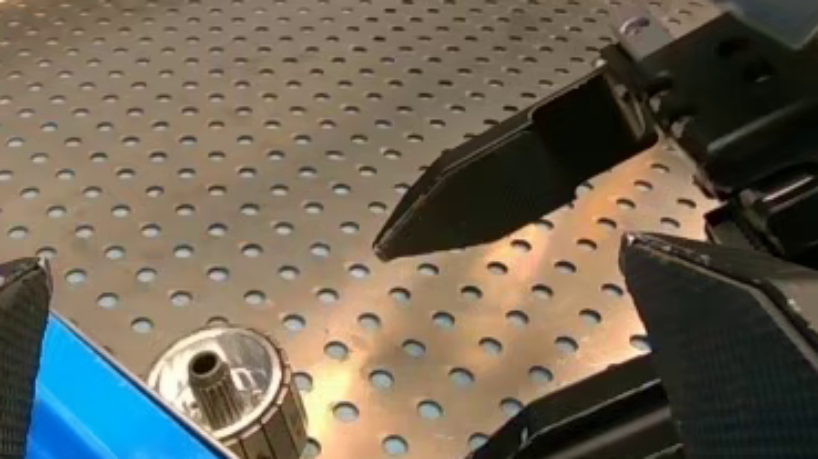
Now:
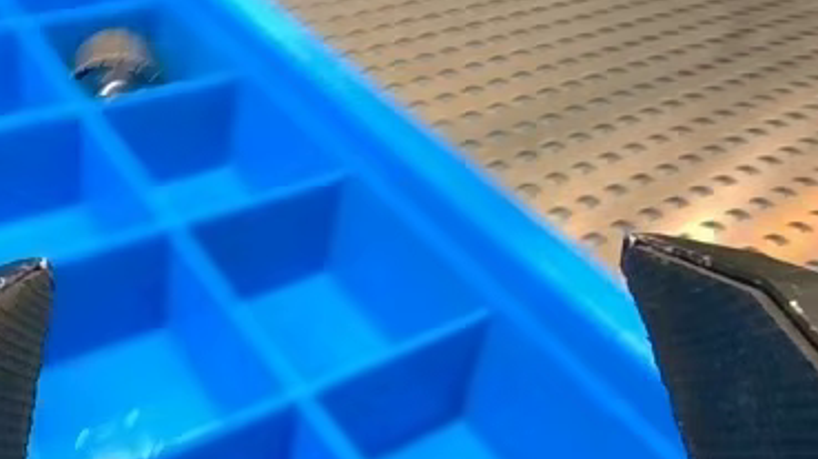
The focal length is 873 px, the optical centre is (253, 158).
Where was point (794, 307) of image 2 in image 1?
on the gripper
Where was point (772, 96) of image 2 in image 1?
hidden
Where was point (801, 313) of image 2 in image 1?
on the gripper
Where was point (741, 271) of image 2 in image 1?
on the gripper
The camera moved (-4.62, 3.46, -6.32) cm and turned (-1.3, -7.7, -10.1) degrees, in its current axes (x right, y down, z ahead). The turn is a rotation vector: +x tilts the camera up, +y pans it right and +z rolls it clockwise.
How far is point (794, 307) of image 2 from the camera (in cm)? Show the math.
In image 1: it moves with the camera, so can't triangulate
Estimated depth ≈ 7.7 cm
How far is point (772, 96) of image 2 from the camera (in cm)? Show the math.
In image 1: hidden, so can't triangulate
Estimated depth ≈ 43.4 cm
